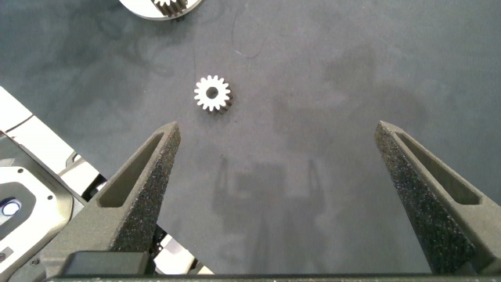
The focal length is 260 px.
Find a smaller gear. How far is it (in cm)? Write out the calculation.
Pixel: (214, 96)
Endpoints: (200, 81), (228, 108)
Span in pixels = √((228 − 200)² + (108 − 81)²) = 39 px
Physical span ≈ 4.4 cm
Depth = focal length × physical span ÷ span in pixels = 260 × 4.4 ÷ 39 = 29.3 cm
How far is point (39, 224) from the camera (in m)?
0.353
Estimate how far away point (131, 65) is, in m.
0.328
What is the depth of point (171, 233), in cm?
31.2
